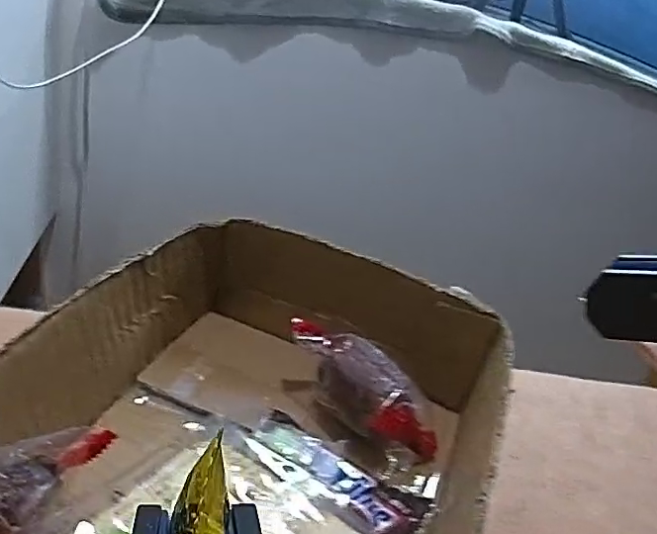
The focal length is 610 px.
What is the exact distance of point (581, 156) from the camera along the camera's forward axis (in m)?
0.76

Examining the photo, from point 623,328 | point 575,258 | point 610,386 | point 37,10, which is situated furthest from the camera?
point 575,258

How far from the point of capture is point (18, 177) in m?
0.55

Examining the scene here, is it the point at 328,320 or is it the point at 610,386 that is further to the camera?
the point at 610,386

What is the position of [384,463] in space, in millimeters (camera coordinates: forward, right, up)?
(266, 27, -87)

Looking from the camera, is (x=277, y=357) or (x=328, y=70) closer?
(x=277, y=357)

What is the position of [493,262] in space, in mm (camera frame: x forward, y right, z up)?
(815, 226, 11)

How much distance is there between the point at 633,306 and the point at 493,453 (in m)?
0.08

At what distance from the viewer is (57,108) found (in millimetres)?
635

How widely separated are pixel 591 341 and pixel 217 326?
0.74 meters

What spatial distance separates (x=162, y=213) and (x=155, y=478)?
58.7 cm

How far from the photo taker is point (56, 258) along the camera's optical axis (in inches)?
29.36

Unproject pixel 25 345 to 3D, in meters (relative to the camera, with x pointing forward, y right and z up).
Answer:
(0.208, -0.113, -0.028)

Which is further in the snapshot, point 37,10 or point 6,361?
point 37,10

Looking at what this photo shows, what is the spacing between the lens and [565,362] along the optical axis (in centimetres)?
91.0

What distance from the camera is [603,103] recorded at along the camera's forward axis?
726 mm

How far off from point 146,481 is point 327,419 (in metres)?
0.11

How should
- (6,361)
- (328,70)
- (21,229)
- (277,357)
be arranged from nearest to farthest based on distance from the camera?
1. (6,361)
2. (277,357)
3. (21,229)
4. (328,70)

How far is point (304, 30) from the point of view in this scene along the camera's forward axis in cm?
65.6

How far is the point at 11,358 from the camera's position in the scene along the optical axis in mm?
201

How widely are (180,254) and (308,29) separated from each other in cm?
44.6

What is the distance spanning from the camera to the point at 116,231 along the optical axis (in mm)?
744

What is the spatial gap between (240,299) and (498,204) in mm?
523
